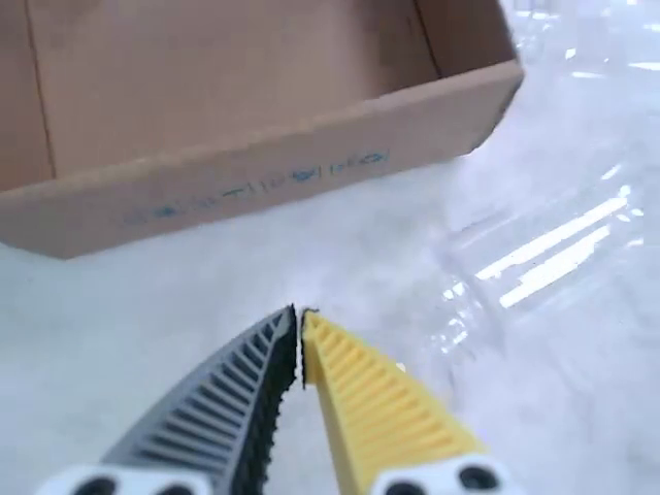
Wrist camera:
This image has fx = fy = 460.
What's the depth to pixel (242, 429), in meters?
Pixel (242, 429) sits about 0.088 m away.
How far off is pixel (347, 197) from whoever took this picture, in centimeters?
Around 20.0 cm.
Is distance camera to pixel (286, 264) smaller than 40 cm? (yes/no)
yes
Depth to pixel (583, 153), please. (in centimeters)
It's about 19.7 cm away.
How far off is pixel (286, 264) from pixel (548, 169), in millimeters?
Somewhere around 117 mm.
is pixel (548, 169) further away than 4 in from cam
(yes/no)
yes
